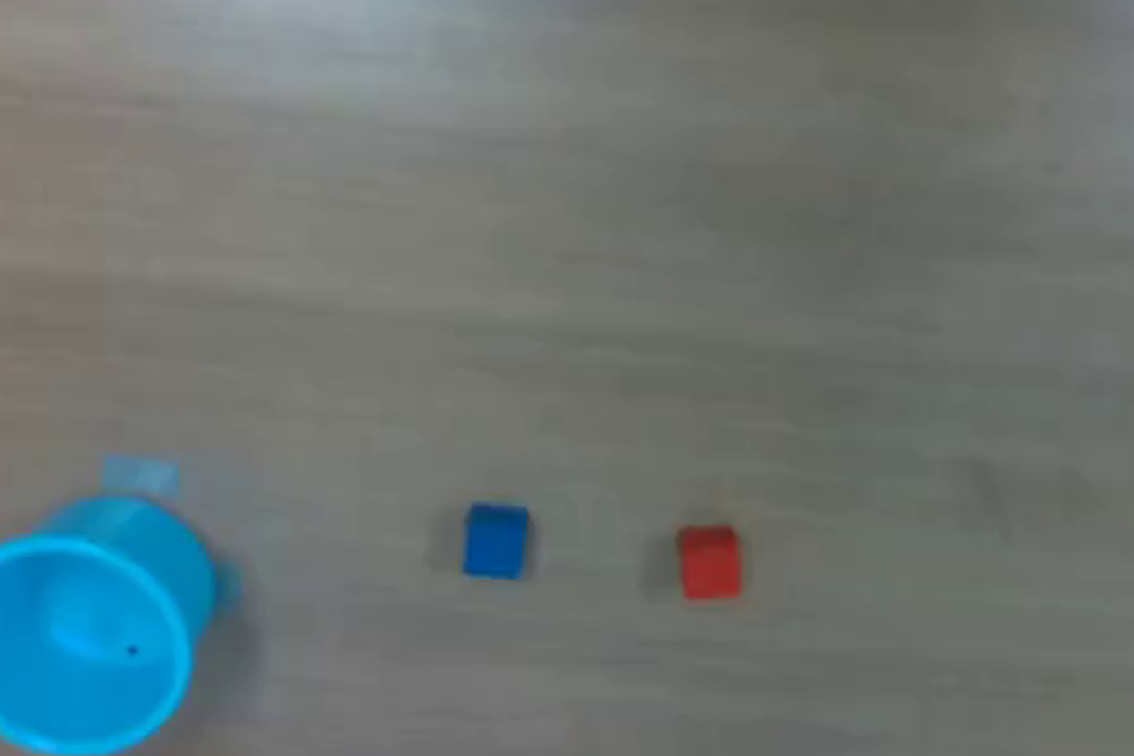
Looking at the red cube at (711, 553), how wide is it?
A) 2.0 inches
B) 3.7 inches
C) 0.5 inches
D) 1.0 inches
D)
